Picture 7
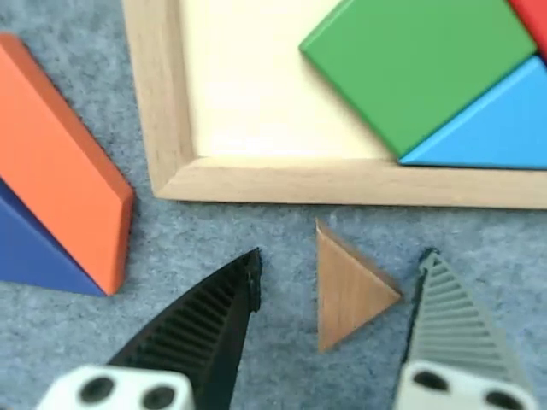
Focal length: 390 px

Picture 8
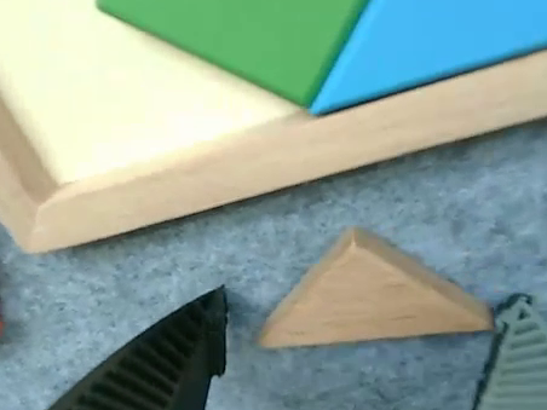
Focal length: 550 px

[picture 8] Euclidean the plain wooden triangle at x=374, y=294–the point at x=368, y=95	40mm
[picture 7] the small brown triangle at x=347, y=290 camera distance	116mm
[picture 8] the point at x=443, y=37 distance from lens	81mm
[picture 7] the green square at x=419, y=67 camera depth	85mm
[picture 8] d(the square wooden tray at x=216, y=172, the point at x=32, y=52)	37mm
